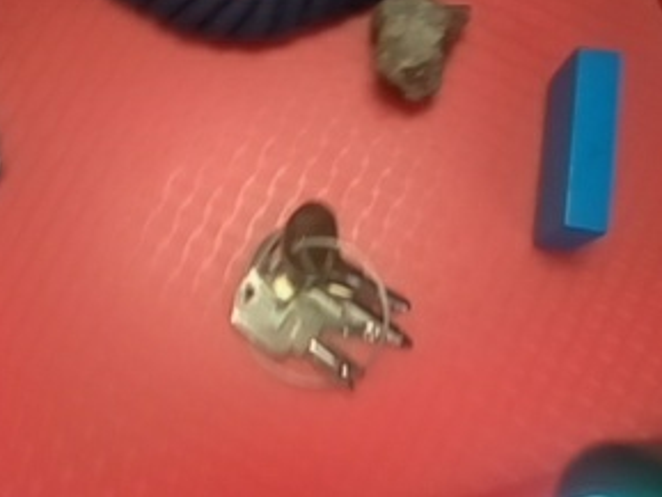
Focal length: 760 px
> Is the gap between the camera and the point at (369, 312) smaller than 37 cm?
Yes
> Please report the distance between the lens and the point at (429, 434). (in centimetres)
25.9 cm
> Camera distance of the point at (585, 422)? (in centimetres)
26.1 cm
> Let me know the depth of the point at (97, 182). (in centimetres)
27.2 cm
> What's the range from the camera to the point at (644, 19)? (in centimetres)
29.0 cm
> how far is it the point at (626, 117) to the point at (369, 312)
(in centimetres)
11.9 cm
> I want to know how far the point at (200, 170) is from the camera. (in centimetres)
27.3 cm
